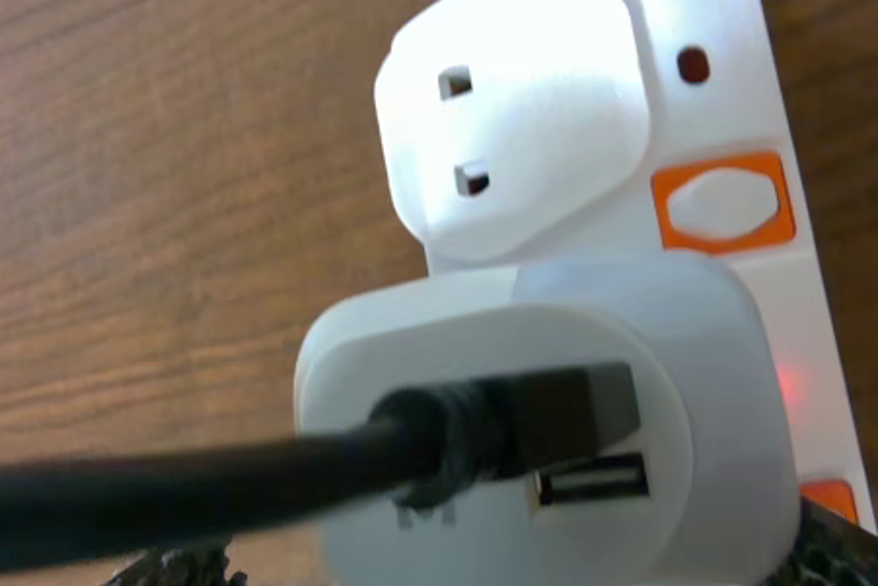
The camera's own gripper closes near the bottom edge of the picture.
Within 2 inches, is the end effector aimed at the plug at (511, 94)?
(A) No
(B) Yes
A
What's the approach distance from the fingertips to the plug at (511, 94)?
(A) 1.7 inches
(B) 2.8 inches
A
